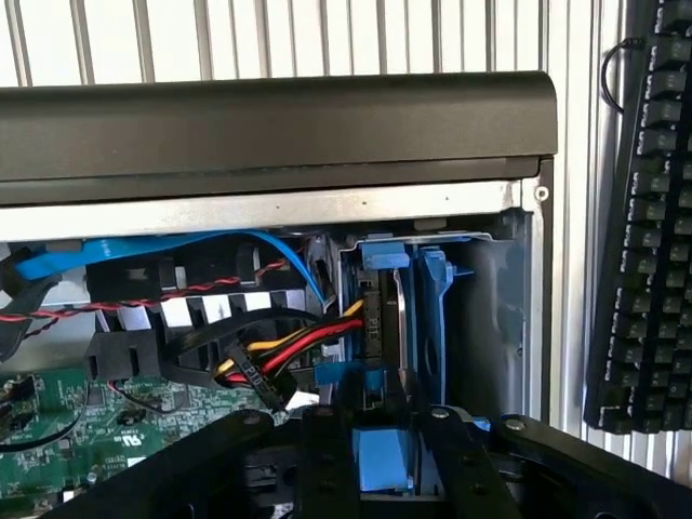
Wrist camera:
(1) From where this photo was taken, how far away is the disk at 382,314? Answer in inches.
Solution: Approx. 6.6in.
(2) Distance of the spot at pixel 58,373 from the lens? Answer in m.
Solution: Approx. 0.291m.
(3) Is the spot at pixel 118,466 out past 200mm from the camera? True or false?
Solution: True.
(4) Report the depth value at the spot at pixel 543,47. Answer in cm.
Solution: Approx. 31.1cm.
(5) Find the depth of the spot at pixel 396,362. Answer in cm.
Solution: Approx. 17.0cm.
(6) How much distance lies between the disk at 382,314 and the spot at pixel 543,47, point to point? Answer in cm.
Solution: Approx. 26.6cm.
